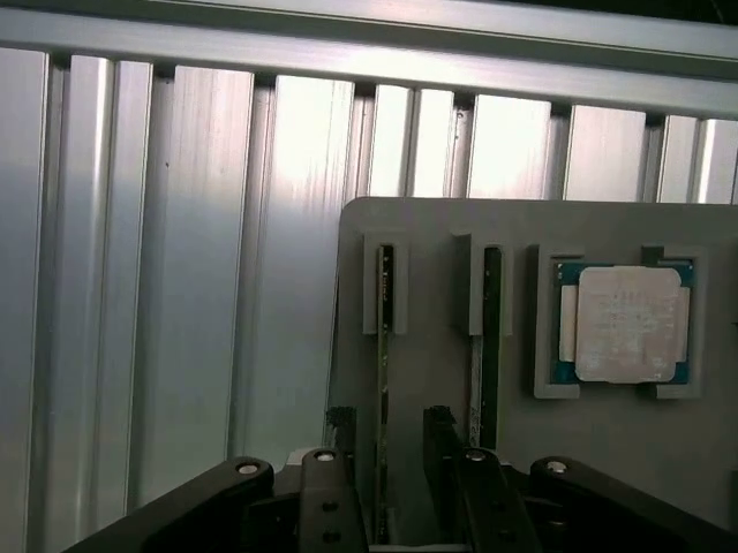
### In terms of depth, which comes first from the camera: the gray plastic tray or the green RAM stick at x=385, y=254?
green RAM stick

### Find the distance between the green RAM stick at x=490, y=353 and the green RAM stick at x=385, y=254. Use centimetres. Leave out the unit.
5

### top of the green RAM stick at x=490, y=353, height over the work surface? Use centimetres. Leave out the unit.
3

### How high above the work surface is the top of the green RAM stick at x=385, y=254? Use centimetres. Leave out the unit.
3

